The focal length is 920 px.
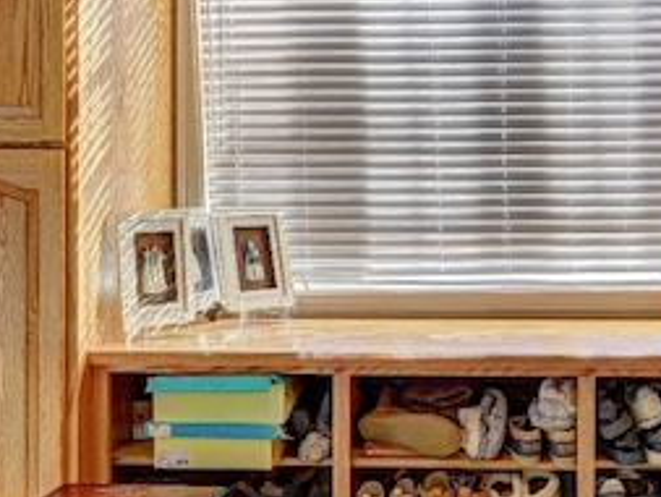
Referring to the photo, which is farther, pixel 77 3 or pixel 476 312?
pixel 476 312

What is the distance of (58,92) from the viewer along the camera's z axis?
2.26 m

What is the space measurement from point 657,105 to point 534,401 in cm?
97

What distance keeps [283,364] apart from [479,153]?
0.88m

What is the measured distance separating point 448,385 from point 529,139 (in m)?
0.77

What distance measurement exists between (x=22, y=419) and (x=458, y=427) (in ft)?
3.42

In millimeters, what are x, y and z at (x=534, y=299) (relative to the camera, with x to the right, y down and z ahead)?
(617, 154, 2717)

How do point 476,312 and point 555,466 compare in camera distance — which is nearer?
point 555,466

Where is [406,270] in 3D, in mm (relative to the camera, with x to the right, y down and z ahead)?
(237, 65, 2789)

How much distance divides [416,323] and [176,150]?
0.89 metres

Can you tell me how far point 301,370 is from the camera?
7.62ft

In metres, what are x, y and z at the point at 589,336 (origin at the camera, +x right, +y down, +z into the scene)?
(0.71, 0.24, 2.44)

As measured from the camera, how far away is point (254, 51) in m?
2.80

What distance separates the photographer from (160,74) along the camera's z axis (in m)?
2.77

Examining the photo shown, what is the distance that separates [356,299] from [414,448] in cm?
59

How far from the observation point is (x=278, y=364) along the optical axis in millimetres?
2330

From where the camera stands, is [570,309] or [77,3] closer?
[77,3]

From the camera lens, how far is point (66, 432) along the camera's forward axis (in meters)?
2.34

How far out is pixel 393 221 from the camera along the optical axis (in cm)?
278

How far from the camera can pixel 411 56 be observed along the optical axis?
106 inches

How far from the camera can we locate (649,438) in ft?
7.45
